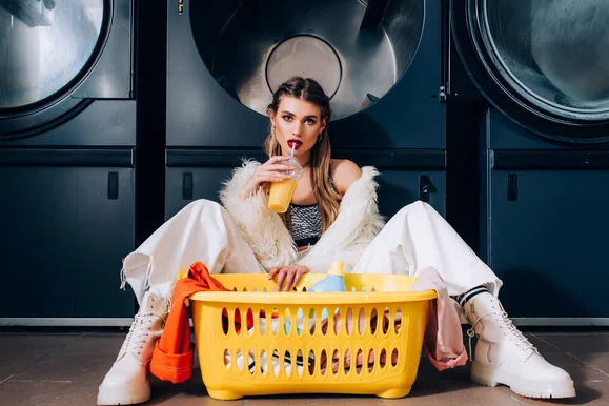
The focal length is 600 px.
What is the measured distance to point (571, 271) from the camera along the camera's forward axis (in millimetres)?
1680

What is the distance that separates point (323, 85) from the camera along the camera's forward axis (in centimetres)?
195

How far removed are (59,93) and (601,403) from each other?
57.9 inches

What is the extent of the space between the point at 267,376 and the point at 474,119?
3.49 ft

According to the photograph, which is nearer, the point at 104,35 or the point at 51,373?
the point at 51,373

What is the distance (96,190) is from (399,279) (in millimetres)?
878

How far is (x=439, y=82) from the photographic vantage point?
1.65 metres

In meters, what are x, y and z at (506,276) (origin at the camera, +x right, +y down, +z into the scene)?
(0.56, 0.20, 1.66)

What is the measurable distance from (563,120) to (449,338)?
2.69ft

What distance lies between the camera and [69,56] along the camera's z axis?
1.65m

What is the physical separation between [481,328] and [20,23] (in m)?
1.43

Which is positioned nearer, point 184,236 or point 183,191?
point 184,236

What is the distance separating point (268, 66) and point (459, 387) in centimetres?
119

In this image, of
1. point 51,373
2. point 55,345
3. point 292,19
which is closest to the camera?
point 51,373

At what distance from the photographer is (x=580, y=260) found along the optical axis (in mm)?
1682

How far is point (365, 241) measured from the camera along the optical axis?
1463 mm

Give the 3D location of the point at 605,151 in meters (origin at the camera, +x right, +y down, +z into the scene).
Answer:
(0.84, -0.14, 1.68)

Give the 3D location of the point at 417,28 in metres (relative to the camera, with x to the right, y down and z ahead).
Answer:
(0.32, -0.50, 1.72)

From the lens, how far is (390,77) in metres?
1.92

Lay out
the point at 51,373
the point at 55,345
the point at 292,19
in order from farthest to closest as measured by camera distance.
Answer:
the point at 292,19 > the point at 55,345 > the point at 51,373

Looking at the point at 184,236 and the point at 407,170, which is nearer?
the point at 184,236

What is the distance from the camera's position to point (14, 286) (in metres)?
1.65

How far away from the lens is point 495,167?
1659 millimetres
